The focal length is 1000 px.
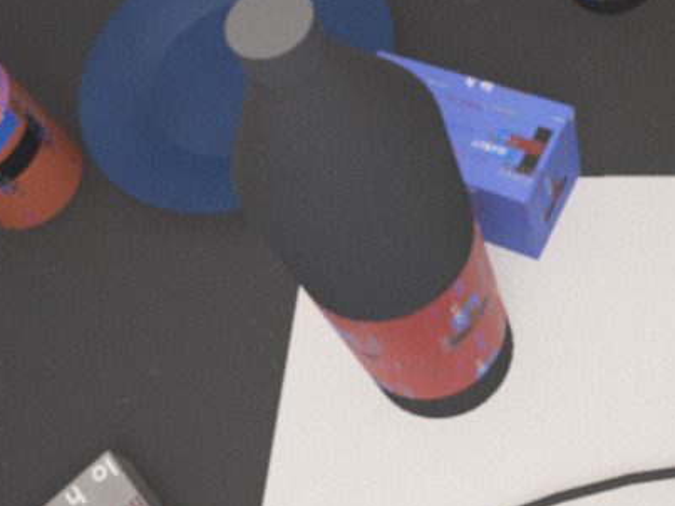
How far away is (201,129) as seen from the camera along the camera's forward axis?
2.332 ft

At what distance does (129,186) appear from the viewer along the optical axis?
690mm

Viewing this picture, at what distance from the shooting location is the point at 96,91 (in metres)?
0.74

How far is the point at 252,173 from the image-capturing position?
0.37 metres

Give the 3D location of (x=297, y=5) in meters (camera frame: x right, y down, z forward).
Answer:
(-0.013, -0.080, 0.326)

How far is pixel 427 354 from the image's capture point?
1.584ft

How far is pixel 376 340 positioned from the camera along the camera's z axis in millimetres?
465

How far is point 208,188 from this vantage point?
2.219ft

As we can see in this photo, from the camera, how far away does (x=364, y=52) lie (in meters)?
0.37

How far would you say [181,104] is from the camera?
0.72 metres
